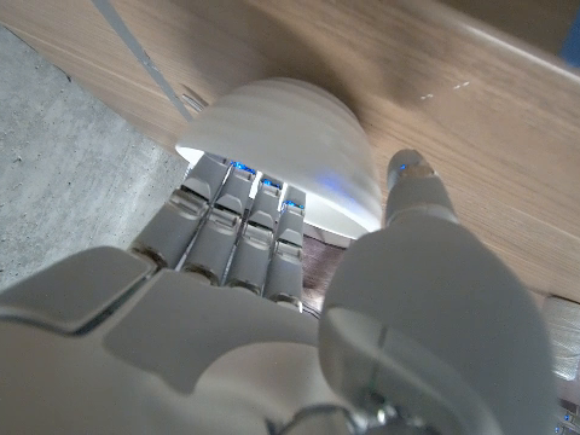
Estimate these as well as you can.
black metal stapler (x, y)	Not in view
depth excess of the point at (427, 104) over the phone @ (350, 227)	Can't see any phone
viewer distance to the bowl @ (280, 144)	12 centimetres
